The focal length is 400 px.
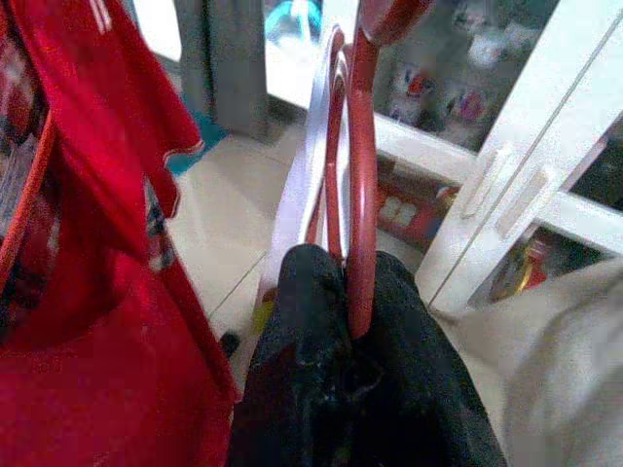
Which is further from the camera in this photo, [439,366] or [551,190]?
[551,190]

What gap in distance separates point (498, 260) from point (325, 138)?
67.2 cm

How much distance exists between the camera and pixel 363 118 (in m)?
0.069

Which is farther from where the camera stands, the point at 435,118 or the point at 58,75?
the point at 435,118

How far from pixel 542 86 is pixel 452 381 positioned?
55.6 cm

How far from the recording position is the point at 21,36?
199mm

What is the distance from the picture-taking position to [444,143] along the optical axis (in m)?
0.636

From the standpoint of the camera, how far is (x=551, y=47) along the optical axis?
46.9 centimetres

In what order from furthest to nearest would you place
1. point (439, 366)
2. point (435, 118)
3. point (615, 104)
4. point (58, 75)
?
point (435, 118) > point (615, 104) > point (58, 75) > point (439, 366)

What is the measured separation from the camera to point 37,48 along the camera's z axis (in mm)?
202

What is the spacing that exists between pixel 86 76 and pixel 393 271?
225mm

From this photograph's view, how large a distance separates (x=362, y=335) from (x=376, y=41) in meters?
0.048

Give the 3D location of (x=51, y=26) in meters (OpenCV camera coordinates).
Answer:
(-0.130, -0.102, 0.200)

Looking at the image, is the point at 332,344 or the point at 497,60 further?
the point at 497,60

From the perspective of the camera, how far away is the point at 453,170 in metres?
0.649

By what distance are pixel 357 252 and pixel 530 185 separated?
61.4cm

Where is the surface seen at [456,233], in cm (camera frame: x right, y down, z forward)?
(26.6, 0.8, 71.9)

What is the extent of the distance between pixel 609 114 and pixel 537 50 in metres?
0.119

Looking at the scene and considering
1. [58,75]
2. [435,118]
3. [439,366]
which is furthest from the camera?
[435,118]

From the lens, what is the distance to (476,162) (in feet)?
1.995

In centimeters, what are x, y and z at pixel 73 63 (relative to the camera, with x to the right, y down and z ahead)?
(-12.8, -9.0, 21.6)

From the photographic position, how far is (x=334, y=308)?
0.068 meters

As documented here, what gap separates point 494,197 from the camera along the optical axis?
0.628 metres
